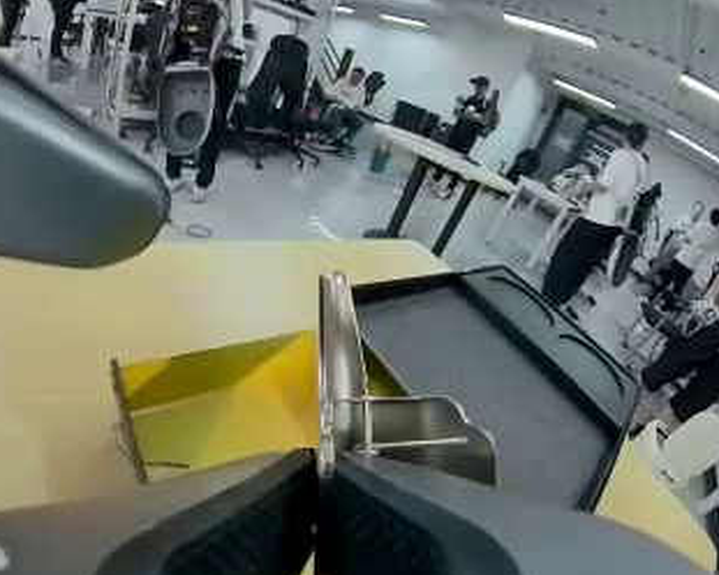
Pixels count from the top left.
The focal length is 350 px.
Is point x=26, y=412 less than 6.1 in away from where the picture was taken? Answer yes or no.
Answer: No
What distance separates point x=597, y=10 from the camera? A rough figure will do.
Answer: ~234 in
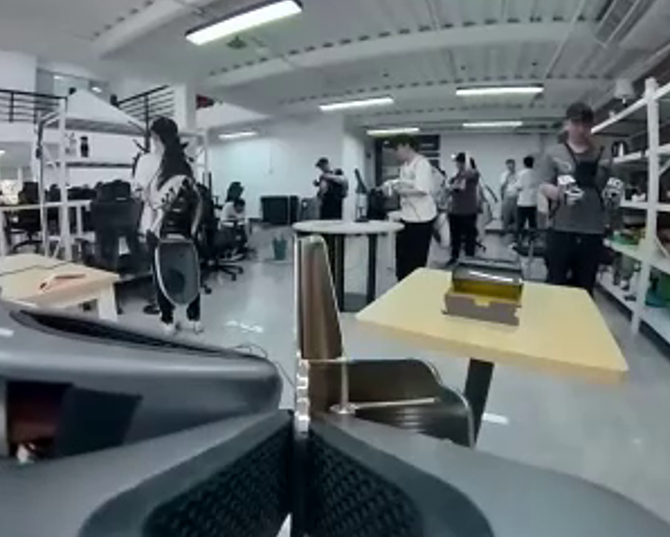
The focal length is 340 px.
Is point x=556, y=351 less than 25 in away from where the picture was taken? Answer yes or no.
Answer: No
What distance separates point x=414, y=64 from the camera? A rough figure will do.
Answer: ~350 in
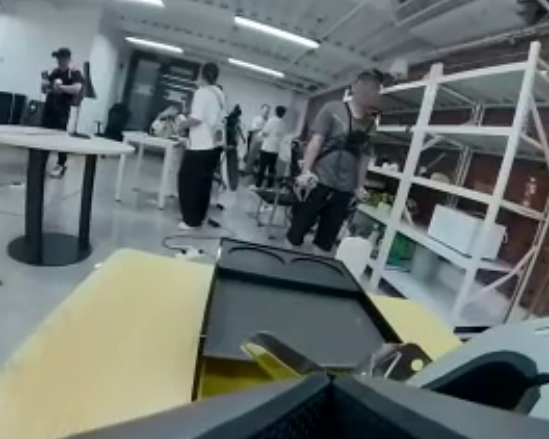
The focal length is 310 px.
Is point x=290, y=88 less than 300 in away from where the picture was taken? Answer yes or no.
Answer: No
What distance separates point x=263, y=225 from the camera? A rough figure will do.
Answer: ~298 in
